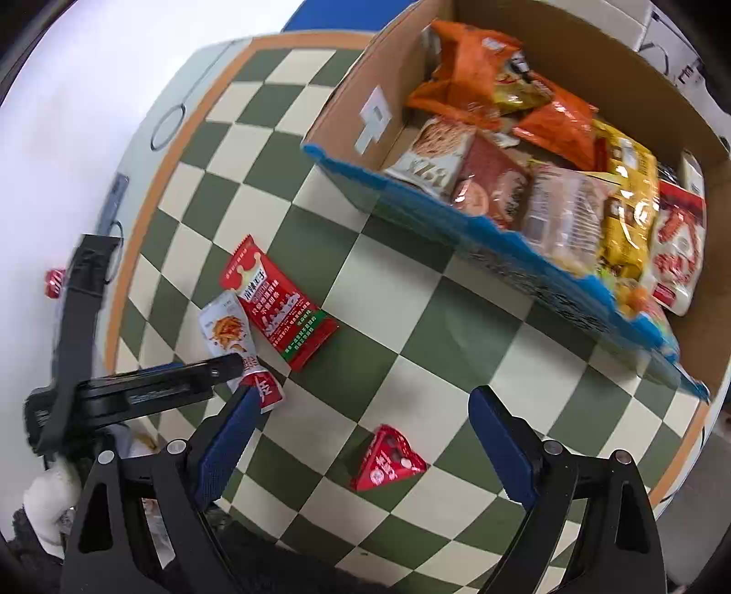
(1) Report the depth value at the spot at (183, 154). Report lengths in inches. Tell me briefly.
Solution: About 11.3 inches from the camera.
(2) Estimate depth: the spot at (474, 325). Report lengths in inches. Tell me briefly.
Solution: 8.5 inches.
(3) Based on this photo, what's the distance between the spot at (474, 325) and the spot at (183, 154)? Report lengths in inches. Tell me briefly.
Solution: Estimated: 16.4 inches.
(4) Looking at this photo, what's the depth of the spot at (191, 220)? Report lengths in inches. Answer in a sentence.
Solution: The depth is 11.2 inches.
(5) What depth does the camera see the spot at (211, 214) at? Report lengths in inches. Answer in a sentence.
Solution: It's roughly 10.9 inches from the lens.
